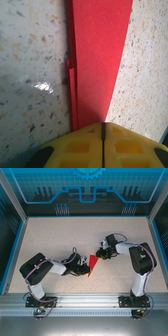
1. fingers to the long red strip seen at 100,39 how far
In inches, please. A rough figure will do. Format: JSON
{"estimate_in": 2}
